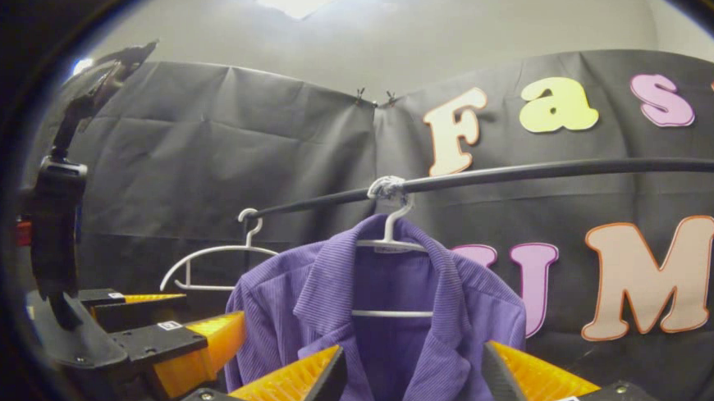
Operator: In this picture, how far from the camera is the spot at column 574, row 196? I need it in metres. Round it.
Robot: I'd say 0.45 metres.
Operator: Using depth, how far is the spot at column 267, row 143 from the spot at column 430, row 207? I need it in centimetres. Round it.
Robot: The distance is about 62 centimetres.
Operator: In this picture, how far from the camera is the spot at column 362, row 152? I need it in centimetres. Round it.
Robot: It's roughly 107 centimetres from the lens.
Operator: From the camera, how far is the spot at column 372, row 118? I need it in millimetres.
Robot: 1176 millimetres.
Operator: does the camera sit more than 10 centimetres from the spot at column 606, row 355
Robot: yes
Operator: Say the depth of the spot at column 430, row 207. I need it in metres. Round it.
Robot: That's 0.81 metres.
